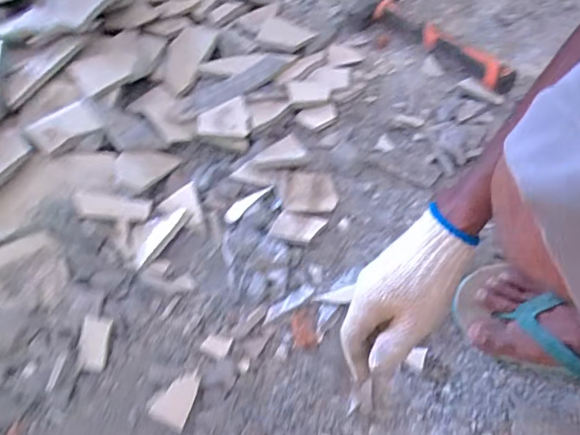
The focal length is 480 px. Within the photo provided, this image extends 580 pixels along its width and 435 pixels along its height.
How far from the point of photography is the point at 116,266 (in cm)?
60.3

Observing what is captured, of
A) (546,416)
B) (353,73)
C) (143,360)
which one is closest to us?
(546,416)

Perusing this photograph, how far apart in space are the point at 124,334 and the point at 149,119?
0.300 m

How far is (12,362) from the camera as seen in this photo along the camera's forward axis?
0.554m

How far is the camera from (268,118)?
2.177ft

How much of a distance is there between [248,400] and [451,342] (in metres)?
0.239

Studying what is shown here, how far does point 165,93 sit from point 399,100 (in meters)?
0.345

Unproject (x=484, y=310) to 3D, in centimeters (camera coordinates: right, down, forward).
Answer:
(21.8, 10.4, 53.7)

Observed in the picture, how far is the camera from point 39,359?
0.554 m

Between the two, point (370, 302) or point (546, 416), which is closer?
point (370, 302)

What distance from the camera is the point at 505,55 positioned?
714 mm

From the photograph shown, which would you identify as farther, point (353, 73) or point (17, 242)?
point (353, 73)

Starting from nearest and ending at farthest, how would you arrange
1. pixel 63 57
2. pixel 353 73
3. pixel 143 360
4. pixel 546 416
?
pixel 546 416, pixel 143 360, pixel 63 57, pixel 353 73

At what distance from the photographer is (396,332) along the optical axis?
1.372 ft

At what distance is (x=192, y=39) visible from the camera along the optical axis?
0.726m

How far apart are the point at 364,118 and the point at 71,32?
421 mm

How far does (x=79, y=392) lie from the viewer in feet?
1.786

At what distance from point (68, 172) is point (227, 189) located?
0.207 metres

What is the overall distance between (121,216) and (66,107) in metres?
0.166

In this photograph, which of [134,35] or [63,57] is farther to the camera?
[134,35]

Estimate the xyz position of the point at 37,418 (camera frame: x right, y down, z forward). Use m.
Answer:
(-0.282, 0.224, 0.534)

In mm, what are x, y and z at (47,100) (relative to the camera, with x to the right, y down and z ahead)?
(-328, -158, 647)

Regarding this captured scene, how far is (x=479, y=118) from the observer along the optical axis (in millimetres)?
666
